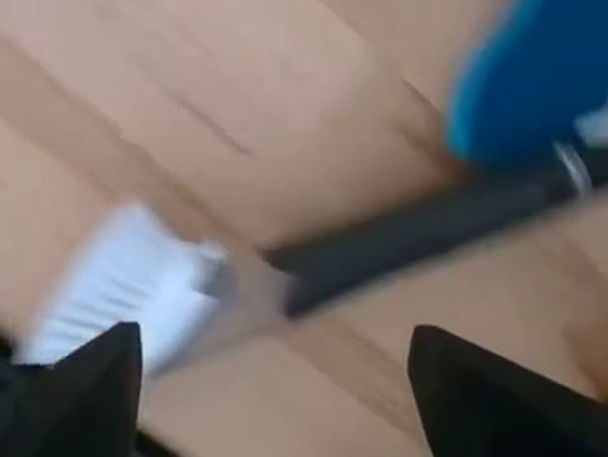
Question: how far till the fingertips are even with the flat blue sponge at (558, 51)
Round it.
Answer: 16 centimeters

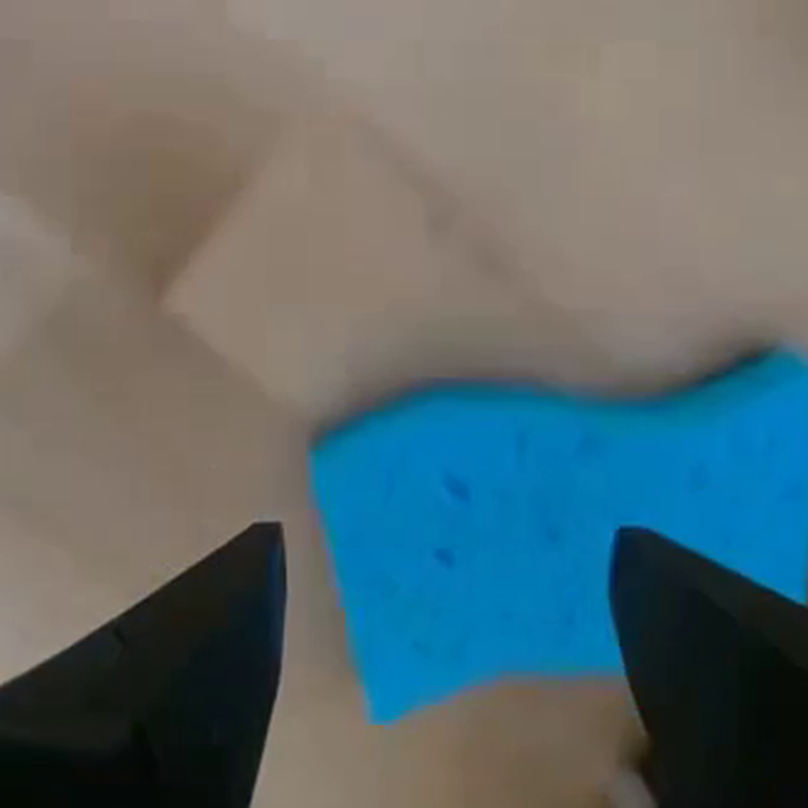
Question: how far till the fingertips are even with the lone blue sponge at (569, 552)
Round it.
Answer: 4 centimeters

